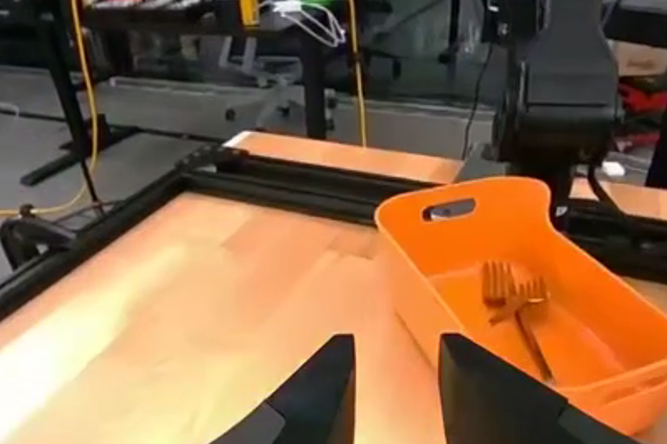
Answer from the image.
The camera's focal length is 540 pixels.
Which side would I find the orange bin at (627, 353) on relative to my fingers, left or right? right
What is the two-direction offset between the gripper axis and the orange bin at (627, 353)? 17.3 cm to the right, 12.1 cm down
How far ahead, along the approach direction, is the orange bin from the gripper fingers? 21.3 cm
